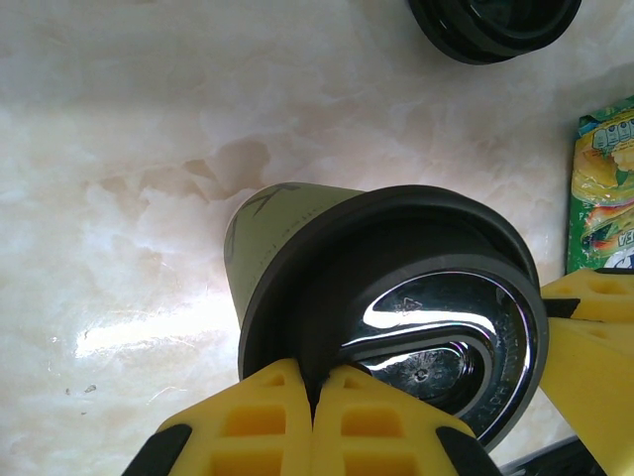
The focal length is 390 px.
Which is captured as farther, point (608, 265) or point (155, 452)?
point (608, 265)

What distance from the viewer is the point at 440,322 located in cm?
9.1

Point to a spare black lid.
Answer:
[495, 20]

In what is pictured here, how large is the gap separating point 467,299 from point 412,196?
28mm

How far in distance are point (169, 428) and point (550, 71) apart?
0.283 m

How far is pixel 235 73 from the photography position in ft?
0.572

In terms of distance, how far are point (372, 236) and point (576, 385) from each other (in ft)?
0.231

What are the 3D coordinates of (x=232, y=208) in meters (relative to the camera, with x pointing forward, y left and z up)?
(0.191, 0.038, 0.016)

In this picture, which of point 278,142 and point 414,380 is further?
point 278,142

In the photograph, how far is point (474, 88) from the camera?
0.734 feet

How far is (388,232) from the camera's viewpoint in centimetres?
9.1

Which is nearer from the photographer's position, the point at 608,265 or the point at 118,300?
the point at 118,300

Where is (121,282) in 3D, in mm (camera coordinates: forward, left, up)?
(181, 88, -19)

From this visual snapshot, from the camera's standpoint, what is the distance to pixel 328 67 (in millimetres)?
189

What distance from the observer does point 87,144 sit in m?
0.161

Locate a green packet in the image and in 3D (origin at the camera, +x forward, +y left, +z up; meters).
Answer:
(604, 188), at (0.258, -0.197, 0.035)

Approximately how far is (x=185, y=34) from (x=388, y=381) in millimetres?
156

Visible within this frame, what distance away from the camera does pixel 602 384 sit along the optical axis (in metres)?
0.098

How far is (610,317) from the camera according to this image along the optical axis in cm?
11.9
